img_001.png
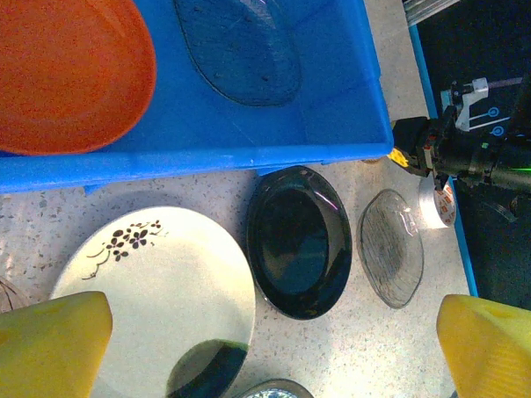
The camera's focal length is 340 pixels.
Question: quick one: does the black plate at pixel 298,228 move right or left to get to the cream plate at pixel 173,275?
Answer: left

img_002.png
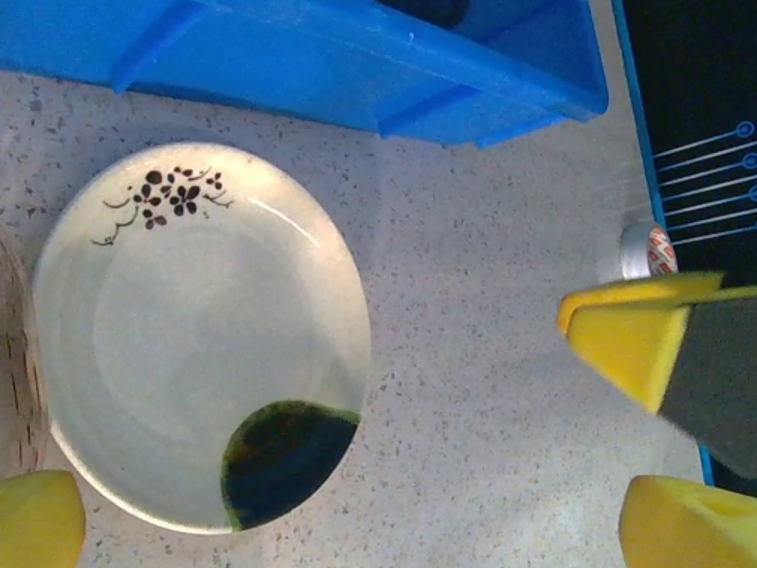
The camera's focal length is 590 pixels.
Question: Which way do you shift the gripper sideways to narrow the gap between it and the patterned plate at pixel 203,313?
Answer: left

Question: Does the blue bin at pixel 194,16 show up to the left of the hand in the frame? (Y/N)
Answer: Y.

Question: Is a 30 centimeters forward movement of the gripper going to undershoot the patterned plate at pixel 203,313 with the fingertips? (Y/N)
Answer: N.

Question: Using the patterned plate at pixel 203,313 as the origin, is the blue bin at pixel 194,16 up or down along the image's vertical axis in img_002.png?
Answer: up

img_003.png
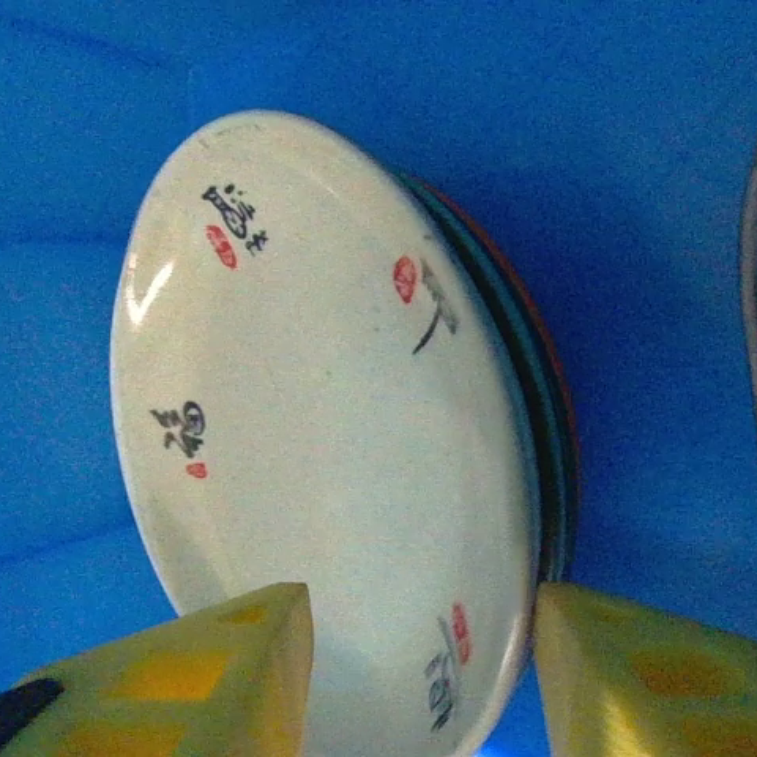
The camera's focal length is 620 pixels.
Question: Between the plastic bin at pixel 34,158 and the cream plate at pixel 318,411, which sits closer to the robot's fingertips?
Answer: cream plate

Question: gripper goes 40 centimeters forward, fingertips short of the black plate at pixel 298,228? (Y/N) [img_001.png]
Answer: N.

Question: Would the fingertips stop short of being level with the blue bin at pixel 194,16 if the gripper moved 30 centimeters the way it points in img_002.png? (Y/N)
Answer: N.

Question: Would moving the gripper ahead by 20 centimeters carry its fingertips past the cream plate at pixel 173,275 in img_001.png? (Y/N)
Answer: Y.

